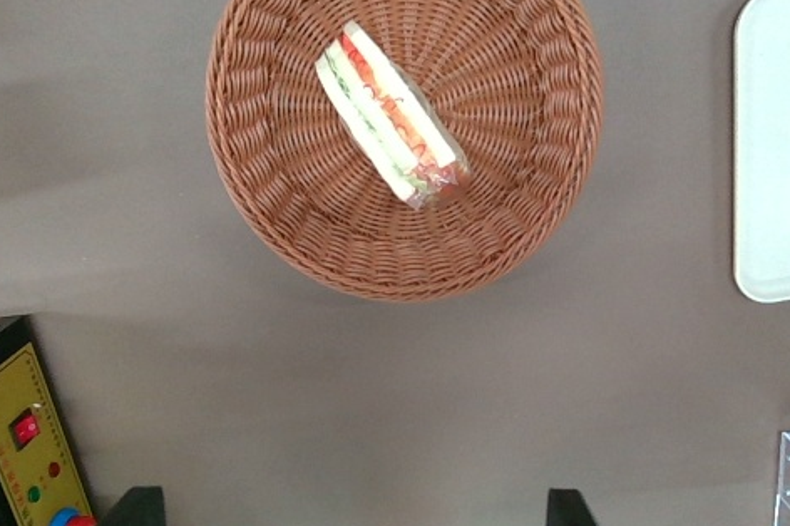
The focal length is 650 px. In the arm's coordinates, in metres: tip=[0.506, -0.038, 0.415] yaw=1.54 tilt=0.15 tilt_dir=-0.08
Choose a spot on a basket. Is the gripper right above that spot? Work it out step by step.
Basket: pixel (466, 4)
Where the gripper would land: (395, 203)
Error right in the image ≈ 0.057 m
Error up in the image ≈ 0.152 m
Image right, in the arm's axes = (cos(yaw), sin(yaw)) = (cos(1.54), sin(1.54)) = (0.031, 1.000)
Image up, in the arm's axes = (-sin(yaw), cos(yaw)) = (-1.000, 0.031)
Move = error right × image right + error up × image up = 0.057 × (0.031, 1.000) + 0.152 × (-1.000, 0.031) = (-0.150, 0.062) m
Goal = tip + move = (0.506, -0.038) + (-0.150, 0.062) = (0.356, 0.024) m
Length of the move = √((-0.150)² + 0.062²) = 0.162 m
Lined up (within 0.02 m)? 0.162 ≥ 0.02, so no
